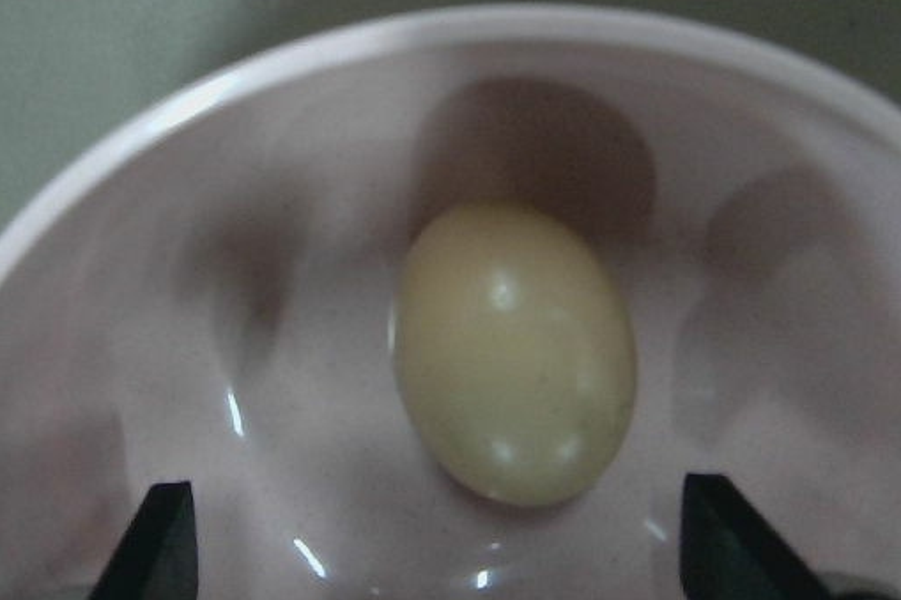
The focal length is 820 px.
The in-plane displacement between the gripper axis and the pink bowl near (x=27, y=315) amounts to 6.6 centimetres to the left and 4.4 centimetres up.
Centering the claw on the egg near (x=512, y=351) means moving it 1.1 centimetres to the right and 3.7 centimetres up.
